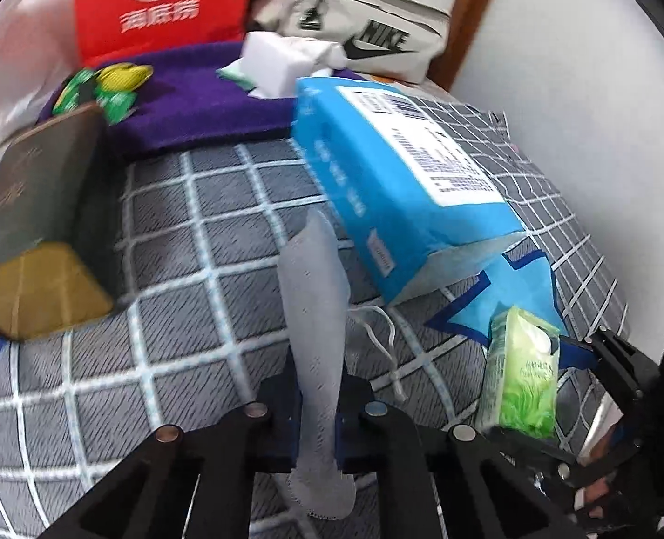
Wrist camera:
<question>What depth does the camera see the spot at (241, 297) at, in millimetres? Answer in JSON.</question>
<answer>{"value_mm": 131}</answer>
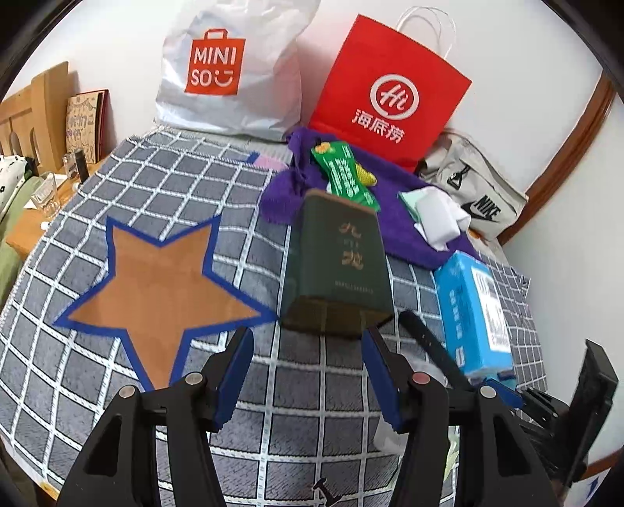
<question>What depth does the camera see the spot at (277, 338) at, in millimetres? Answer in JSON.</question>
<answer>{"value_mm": 190}</answer>
